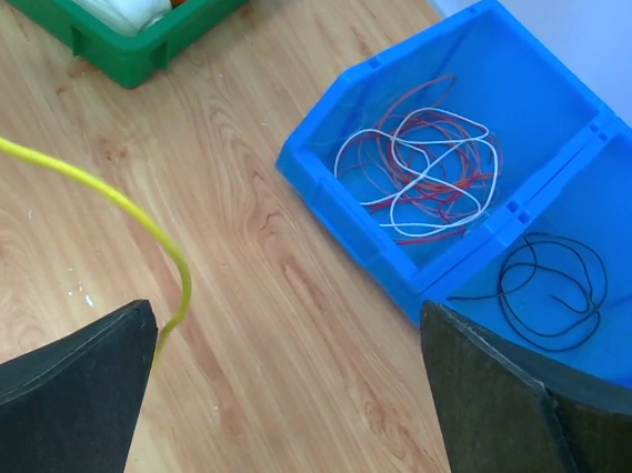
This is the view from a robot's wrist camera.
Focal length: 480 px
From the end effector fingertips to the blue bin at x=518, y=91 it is 15.8 in.
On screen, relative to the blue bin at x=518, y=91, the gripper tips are lower.
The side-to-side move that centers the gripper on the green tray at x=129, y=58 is 4.6 in to the left.
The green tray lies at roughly 14.2 in from the camera.
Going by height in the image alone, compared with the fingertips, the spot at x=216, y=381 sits lower.
